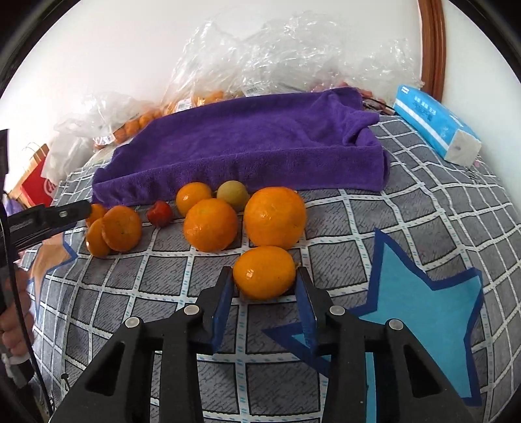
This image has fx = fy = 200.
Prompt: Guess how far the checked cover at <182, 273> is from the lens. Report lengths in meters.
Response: About 0.135 meters

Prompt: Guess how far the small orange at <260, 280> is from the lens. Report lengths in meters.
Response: About 0.103 meters

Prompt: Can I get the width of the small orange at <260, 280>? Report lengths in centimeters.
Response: About 3.5 centimeters

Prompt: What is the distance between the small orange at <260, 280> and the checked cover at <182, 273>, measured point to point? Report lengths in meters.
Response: About 0.067 meters

